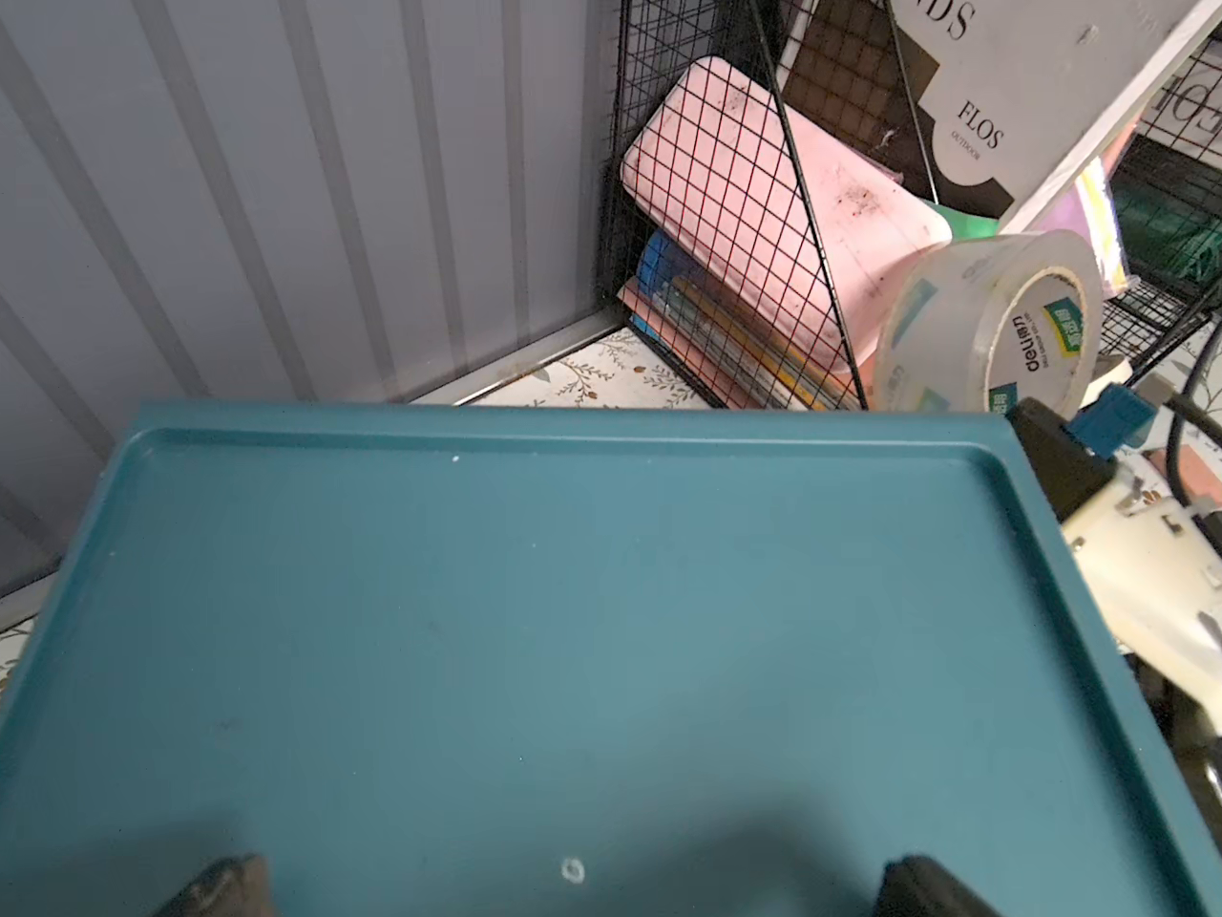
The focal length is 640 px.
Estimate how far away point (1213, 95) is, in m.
0.332
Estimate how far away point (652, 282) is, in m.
0.468
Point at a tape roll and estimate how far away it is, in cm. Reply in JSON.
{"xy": [989, 338], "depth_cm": 28.9}
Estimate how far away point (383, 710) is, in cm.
11.5
